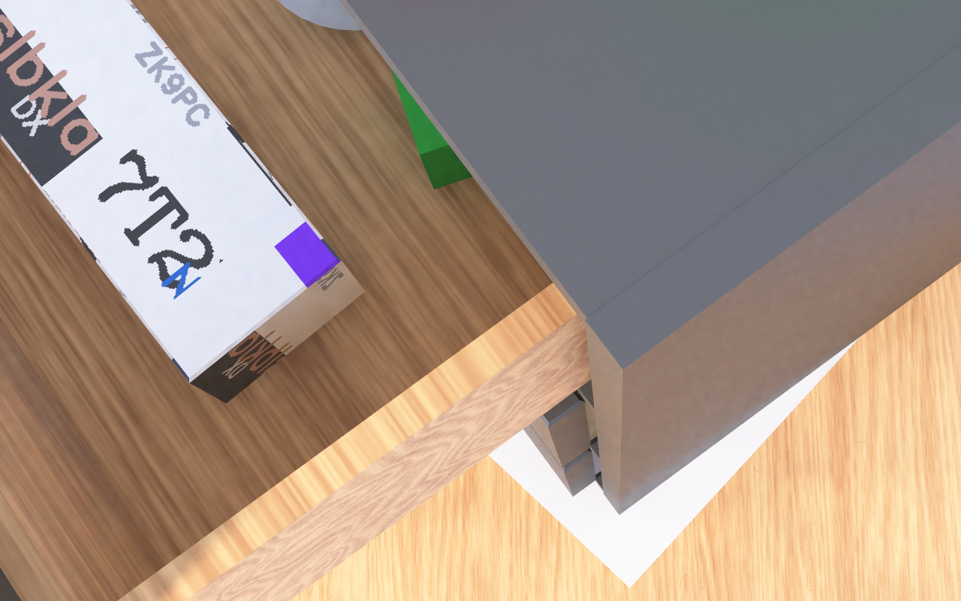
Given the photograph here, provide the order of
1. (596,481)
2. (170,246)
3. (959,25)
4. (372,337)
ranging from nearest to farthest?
(959,25)
(170,246)
(372,337)
(596,481)

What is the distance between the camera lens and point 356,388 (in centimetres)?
42.2

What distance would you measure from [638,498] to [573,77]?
1.299 feet

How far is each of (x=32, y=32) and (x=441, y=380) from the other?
0.16 m

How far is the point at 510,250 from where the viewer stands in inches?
16.76

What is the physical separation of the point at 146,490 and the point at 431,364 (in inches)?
3.17

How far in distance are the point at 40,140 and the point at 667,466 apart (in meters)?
0.29

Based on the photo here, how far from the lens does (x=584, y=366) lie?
394mm

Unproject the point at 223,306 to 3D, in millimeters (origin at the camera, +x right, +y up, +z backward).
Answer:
(-61, -1, -389)

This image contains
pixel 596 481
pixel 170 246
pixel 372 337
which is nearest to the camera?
pixel 170 246

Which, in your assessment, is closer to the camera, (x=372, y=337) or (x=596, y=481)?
(x=372, y=337)

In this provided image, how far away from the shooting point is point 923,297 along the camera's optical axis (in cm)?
69.5

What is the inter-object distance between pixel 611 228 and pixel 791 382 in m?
0.39

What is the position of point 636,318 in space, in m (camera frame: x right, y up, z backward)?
(0.028, -0.003, -0.288)

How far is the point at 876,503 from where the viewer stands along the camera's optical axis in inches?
26.76

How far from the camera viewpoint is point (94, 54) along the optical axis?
40.4 cm

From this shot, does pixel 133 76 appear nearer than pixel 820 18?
No

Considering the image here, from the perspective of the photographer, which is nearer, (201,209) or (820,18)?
(820,18)

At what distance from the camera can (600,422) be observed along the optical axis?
0.42m

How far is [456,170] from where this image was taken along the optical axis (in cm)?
42.0

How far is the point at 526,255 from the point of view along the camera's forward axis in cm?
42.5

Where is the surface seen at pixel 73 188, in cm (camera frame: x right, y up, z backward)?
(-9.9, 2.7, -39.8)

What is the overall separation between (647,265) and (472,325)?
0.450 ft
